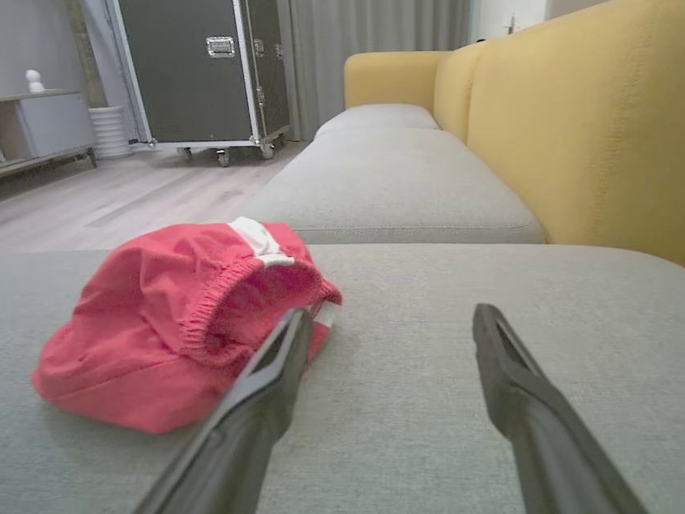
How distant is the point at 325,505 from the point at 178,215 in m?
1.877

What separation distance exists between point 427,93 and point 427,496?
9.193 feet

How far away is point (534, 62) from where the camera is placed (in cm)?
82.4

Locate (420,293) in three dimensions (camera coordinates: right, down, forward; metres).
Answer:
(0.070, 0.033, 0.352)

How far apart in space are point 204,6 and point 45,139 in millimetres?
1207

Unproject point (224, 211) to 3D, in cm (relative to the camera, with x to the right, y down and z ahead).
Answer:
(-53.3, -20.5, 190.7)

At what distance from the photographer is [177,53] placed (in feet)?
8.295

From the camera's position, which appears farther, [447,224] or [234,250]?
[447,224]

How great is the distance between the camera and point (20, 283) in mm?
426

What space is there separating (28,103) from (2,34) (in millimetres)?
652

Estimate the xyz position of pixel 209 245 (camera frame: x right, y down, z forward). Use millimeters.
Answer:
(-79, -7, 252)

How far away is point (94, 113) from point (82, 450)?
11.210ft

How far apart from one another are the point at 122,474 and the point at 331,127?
1733 mm

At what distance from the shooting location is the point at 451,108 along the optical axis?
1.827 meters

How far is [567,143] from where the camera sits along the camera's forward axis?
2.079 ft

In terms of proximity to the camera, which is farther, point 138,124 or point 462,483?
point 138,124

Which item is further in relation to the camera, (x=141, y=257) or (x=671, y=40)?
(x=671, y=40)

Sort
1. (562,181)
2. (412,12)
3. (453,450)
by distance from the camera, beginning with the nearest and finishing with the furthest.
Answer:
(453,450)
(562,181)
(412,12)

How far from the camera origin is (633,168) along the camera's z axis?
0.532 metres

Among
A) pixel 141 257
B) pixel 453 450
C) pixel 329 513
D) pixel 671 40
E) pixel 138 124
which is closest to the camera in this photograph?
pixel 329 513

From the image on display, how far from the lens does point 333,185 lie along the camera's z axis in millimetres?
780

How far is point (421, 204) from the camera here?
0.691m

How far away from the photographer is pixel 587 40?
60.8cm
